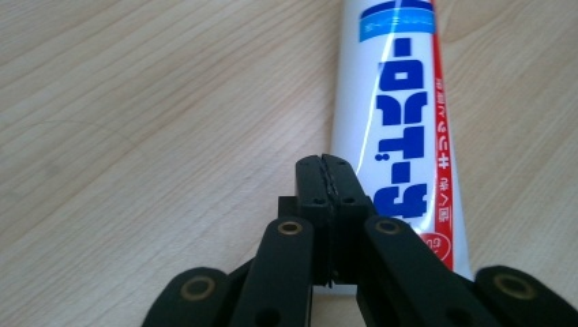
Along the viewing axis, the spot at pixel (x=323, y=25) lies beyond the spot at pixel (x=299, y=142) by 23 millimetres.
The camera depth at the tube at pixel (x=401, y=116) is 118 millimetres.
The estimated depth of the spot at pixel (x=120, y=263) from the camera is 113 millimetres.
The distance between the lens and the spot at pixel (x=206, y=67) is 145 millimetres.
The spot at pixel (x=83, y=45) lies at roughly 144 millimetres from the camera.
